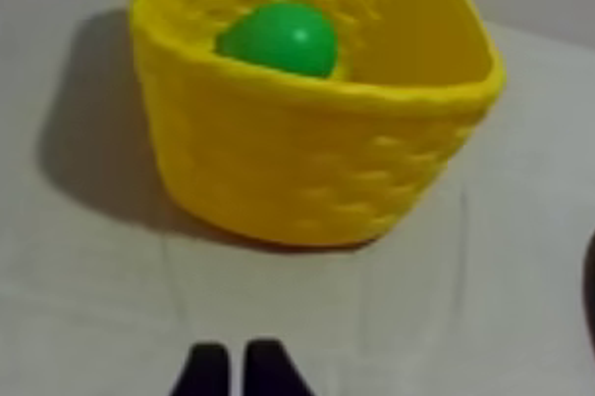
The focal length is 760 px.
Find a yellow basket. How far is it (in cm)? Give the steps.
Location: (299, 157)
Endpoints: (133, 30), (475, 125)
Size in the image = sqrt((475 - 133)^2 + (125 - 30)^2) = 355 px
True size ≈ 16.8 cm
Distance from the camera = focal length * true size / size in the image = 760 * 16.8 / 355 = 36.0 cm
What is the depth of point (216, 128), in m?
0.343
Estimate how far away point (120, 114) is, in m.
0.473
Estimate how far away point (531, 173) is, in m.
0.505
